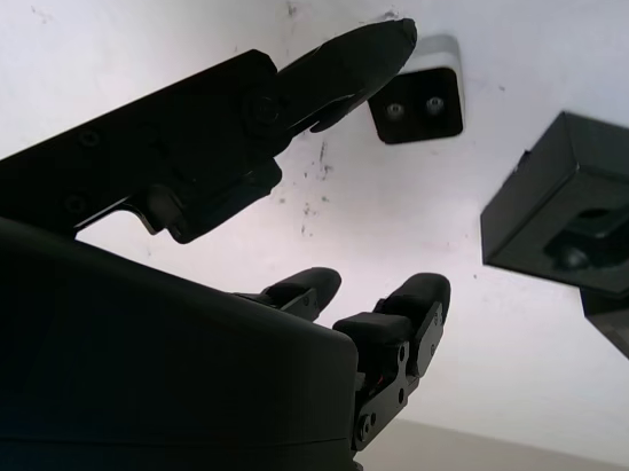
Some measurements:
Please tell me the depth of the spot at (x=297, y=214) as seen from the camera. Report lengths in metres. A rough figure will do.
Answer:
0.32
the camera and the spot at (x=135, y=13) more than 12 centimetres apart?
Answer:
Yes.
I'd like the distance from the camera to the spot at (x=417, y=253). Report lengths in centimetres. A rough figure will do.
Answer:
33
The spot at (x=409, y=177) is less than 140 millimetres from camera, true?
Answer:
No.
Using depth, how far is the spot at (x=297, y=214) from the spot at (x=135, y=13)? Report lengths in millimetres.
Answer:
158
